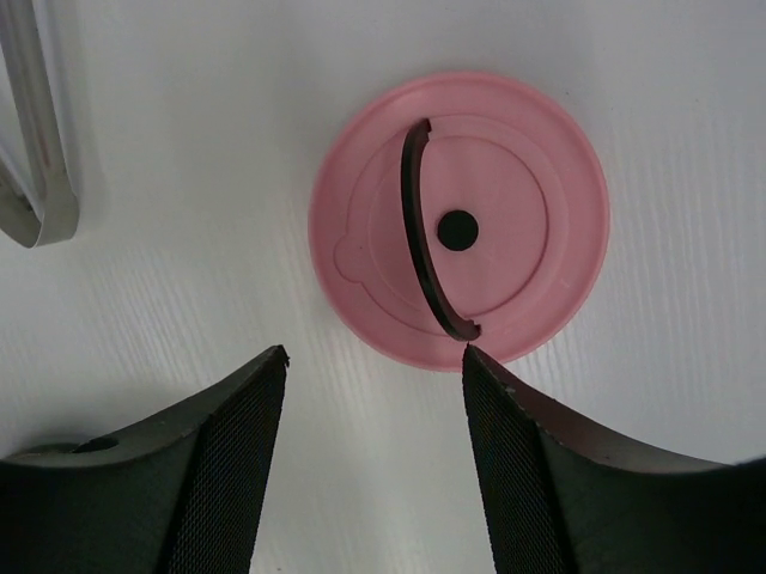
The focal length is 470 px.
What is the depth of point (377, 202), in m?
0.19
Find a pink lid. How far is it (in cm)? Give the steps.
Pixel: (509, 160)
Edges: (310, 221), (608, 221)
Apparent size = 608 - 310 = 298 px
Actual size ≈ 12.6 cm
Depth = focal length * actual size / apparent size = 470 * 12.6 / 298 = 19.9 cm
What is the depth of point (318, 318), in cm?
21.8
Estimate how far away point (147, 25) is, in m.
0.19
